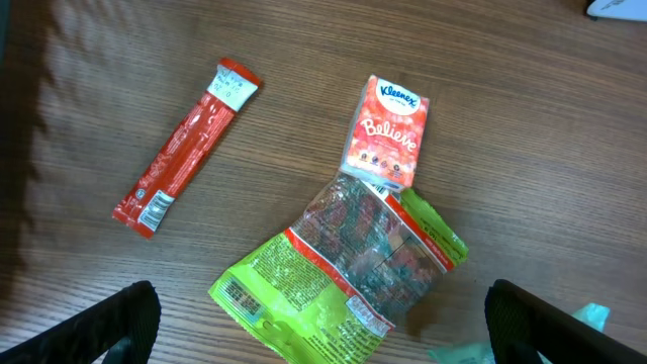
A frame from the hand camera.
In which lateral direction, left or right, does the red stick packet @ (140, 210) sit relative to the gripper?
left
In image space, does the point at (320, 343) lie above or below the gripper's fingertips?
below
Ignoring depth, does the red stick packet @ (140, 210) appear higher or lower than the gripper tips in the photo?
higher
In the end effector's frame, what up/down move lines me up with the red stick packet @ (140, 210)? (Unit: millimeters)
down 58
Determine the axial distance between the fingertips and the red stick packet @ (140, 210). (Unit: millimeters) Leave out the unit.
145
